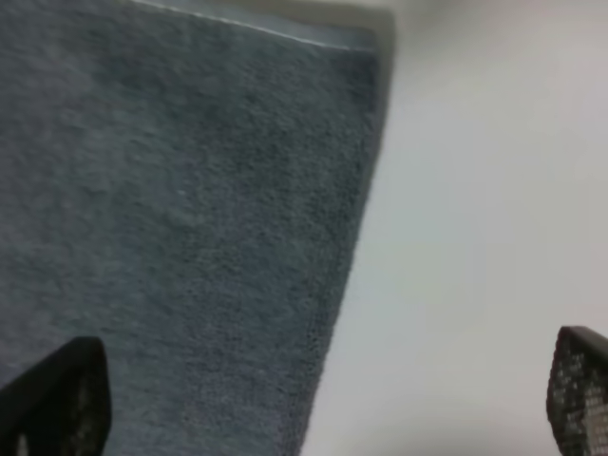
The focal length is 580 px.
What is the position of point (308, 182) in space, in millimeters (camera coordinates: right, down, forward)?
(1, -17, 210)

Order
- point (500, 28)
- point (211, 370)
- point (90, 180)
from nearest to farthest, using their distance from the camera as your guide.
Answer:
point (500, 28), point (90, 180), point (211, 370)

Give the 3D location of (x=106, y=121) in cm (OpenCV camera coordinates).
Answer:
(-7.1, -3.9, 20.9)

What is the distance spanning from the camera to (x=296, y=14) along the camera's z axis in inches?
7.43

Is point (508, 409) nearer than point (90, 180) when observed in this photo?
No

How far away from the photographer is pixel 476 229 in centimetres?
21.8

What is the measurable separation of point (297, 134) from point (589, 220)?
110 millimetres

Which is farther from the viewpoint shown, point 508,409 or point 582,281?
point 508,409

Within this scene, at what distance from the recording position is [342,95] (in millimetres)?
194

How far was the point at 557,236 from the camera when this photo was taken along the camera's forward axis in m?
0.216

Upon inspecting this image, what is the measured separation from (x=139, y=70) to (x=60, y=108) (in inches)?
1.34

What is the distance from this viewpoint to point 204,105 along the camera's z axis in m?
0.202

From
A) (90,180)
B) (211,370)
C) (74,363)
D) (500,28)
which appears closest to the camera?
(74,363)

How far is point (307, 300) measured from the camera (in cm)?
23.5

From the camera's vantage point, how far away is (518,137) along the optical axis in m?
0.199

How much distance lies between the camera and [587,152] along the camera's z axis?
200mm

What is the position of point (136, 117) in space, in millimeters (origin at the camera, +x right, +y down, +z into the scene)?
(-60, -40, 207)

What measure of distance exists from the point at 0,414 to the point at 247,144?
133mm

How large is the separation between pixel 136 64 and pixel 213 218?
6.1cm

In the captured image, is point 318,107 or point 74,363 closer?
point 74,363

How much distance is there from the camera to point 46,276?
0.244m

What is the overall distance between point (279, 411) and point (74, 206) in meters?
0.127
